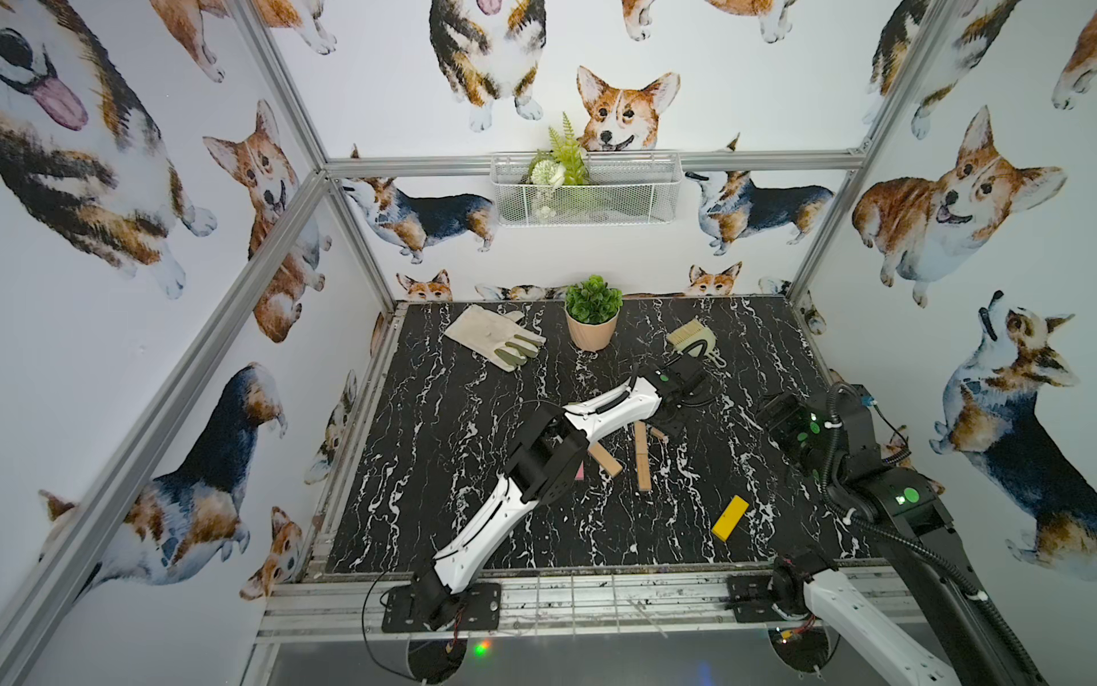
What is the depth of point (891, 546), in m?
0.463
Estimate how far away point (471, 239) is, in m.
1.113
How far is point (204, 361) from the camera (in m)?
0.595
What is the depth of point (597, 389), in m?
1.044
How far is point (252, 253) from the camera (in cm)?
73.5
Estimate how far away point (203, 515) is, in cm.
62.8
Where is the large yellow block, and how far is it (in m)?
(738, 506), 0.860 m
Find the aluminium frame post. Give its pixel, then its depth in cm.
(285, 91), 80.5 cm
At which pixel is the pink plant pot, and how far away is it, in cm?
(593, 338), 106.3 cm
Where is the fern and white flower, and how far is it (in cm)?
(562, 163), 83.4 cm
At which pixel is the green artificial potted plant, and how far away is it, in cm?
(593, 300), 102.8 cm
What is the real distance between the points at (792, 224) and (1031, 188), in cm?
48.8
